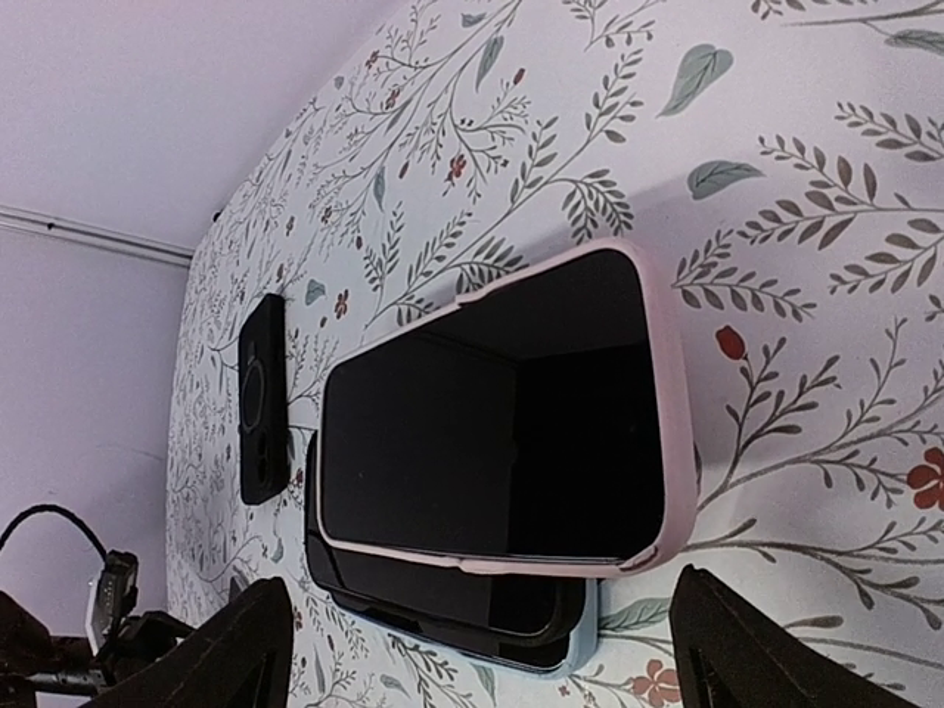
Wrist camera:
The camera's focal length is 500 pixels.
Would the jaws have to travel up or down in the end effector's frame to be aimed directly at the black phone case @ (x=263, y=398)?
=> down
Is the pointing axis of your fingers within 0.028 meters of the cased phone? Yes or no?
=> Yes.
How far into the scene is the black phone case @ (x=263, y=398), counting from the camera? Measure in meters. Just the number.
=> 0.326
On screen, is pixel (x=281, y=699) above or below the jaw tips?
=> Below.
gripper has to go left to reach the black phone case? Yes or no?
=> Yes.
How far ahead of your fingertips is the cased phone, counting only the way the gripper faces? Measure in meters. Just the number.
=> 0.044
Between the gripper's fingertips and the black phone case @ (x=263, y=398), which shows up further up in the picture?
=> The black phone case @ (x=263, y=398).
